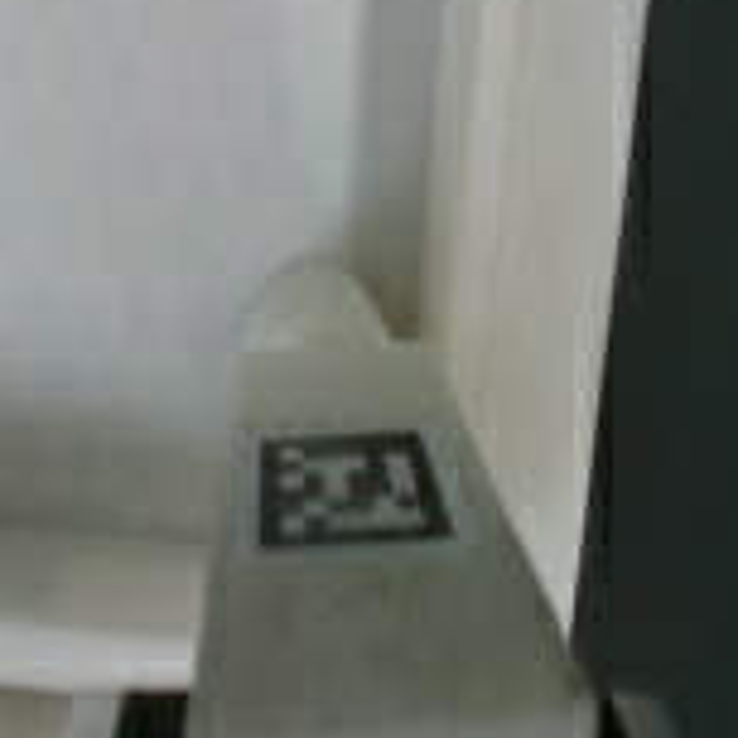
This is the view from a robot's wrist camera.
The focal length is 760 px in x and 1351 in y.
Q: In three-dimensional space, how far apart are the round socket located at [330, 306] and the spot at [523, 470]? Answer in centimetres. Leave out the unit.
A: 3.7
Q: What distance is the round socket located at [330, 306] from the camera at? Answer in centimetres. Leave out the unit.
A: 13.8
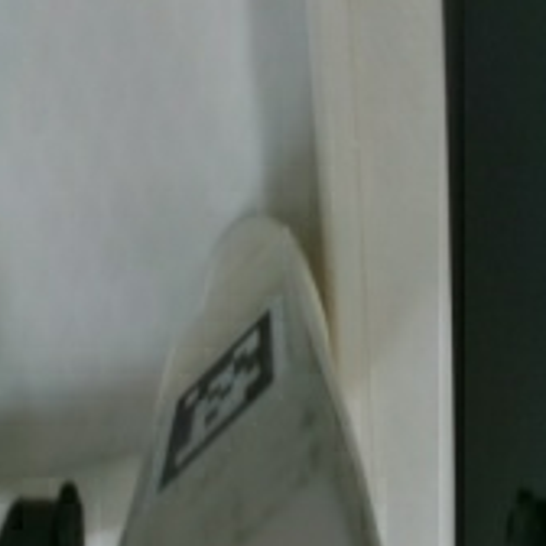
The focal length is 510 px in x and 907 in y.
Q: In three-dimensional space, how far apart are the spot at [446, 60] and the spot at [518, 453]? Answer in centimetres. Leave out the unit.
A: 7.2
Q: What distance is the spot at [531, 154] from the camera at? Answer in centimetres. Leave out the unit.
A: 14.8
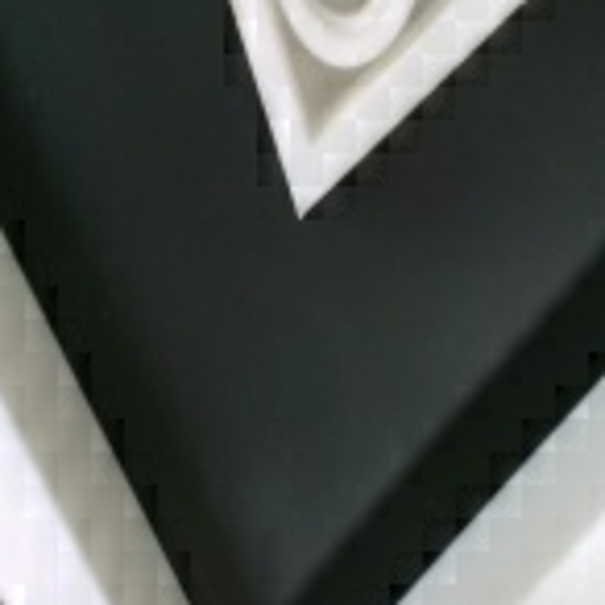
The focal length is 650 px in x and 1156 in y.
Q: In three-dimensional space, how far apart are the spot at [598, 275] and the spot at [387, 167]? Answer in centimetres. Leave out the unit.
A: 5.8
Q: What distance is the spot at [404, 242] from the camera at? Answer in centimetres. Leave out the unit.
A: 16.9
